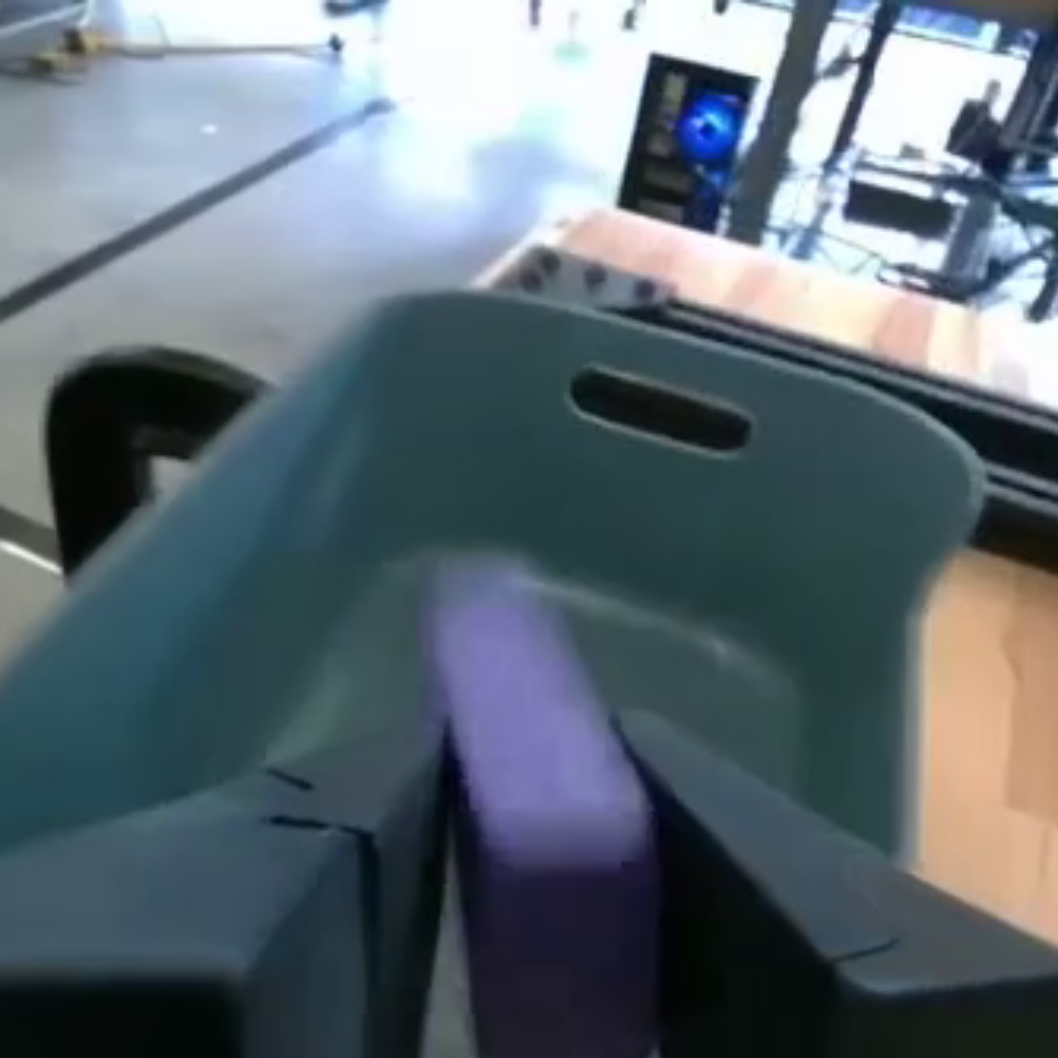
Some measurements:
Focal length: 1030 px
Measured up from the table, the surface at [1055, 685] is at 0 mm.
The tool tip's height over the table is 109 mm.
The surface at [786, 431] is 68 mm above the table.
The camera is 196 mm above the table.
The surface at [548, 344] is 74 mm above the table.
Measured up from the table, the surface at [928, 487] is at 70 mm.
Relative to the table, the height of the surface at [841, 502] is 58 mm.
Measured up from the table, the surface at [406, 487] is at 37 mm.
